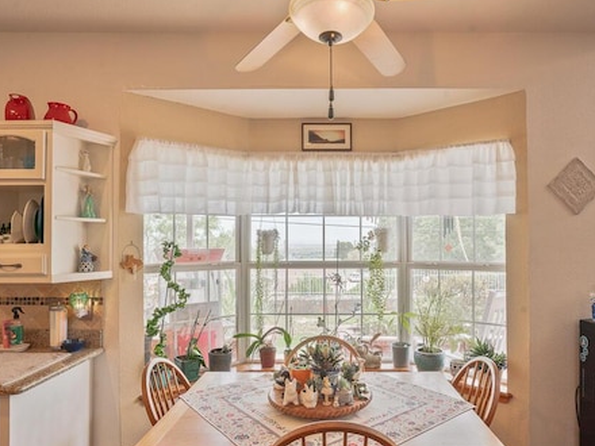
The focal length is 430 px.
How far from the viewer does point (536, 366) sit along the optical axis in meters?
2.40

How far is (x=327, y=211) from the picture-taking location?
3.10 metres

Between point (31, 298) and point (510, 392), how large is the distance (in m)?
2.89

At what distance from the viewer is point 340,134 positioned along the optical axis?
3.16 meters

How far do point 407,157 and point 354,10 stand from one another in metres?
1.78

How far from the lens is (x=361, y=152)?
10.3 ft

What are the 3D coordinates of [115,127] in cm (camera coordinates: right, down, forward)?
(-107, -56, 266)

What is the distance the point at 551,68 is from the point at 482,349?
1.78 meters

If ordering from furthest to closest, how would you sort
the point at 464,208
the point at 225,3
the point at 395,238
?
the point at 395,238
the point at 464,208
the point at 225,3

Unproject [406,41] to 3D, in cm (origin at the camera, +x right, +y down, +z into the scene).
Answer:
(65, -108, 257)

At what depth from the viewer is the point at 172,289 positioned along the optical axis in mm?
2944

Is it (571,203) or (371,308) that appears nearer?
(571,203)

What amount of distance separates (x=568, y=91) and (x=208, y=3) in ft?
6.85

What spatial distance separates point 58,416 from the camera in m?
2.23

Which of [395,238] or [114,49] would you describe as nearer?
[114,49]

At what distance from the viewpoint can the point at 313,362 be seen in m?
1.91

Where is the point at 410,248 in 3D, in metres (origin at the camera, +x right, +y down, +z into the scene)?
(0.86, 0.19, 3.23)

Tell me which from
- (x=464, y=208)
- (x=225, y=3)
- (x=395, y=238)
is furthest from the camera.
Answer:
(x=395, y=238)

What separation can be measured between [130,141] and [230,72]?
736 mm

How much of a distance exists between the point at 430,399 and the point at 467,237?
137cm

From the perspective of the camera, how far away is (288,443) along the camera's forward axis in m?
1.38

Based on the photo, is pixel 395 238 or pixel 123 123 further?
pixel 395 238

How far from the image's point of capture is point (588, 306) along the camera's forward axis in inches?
94.3
